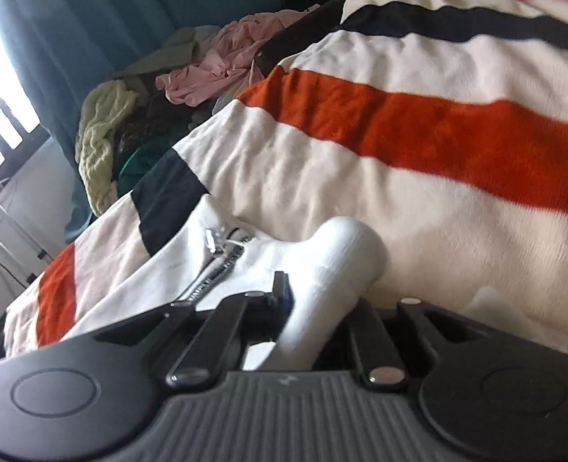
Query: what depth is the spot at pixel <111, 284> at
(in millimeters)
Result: 327 millimeters
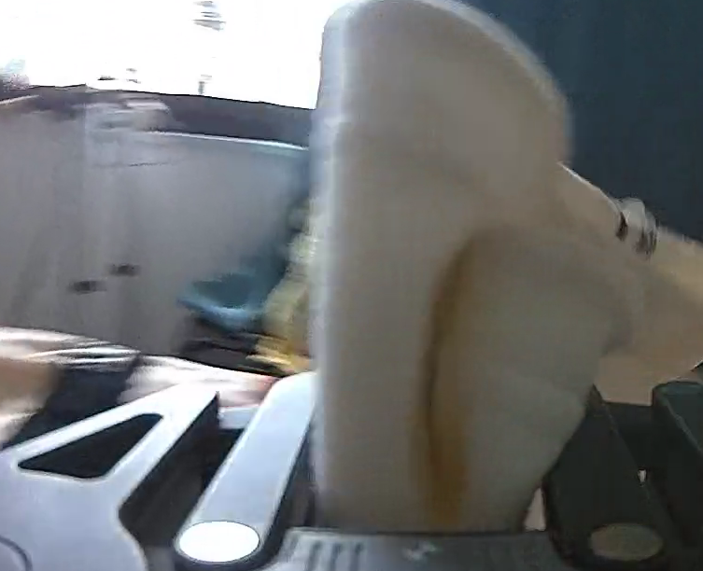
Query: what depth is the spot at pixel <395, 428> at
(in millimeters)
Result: 74 millimeters
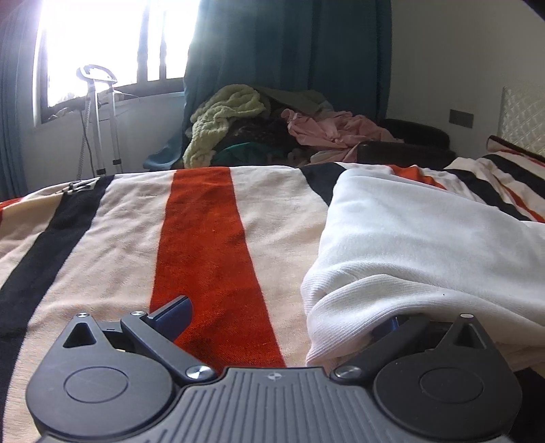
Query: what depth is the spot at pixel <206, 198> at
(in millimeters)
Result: 328 millimeters
